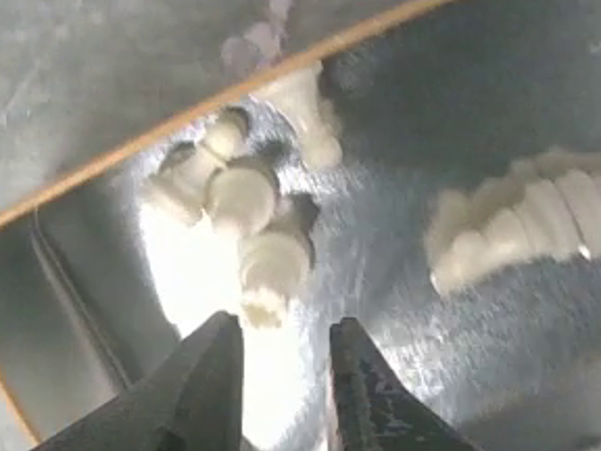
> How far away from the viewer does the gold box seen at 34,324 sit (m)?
Approx. 0.190 m
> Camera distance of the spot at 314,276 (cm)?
Approx. 21.0 cm
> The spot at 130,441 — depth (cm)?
Approx. 9.1 cm
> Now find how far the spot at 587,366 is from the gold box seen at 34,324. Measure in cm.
Approx. 12.6 cm
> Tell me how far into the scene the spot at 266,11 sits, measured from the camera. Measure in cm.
Approx. 19.5 cm
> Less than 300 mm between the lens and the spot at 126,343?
Yes
